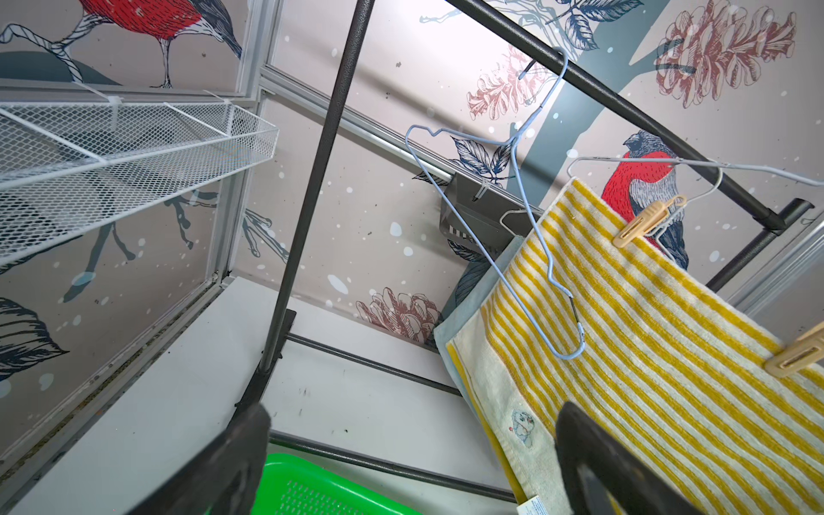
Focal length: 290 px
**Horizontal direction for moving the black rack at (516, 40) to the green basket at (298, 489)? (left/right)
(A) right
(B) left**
B

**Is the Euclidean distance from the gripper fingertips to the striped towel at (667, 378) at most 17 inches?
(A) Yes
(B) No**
A

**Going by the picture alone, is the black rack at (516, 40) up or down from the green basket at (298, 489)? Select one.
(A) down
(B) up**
B

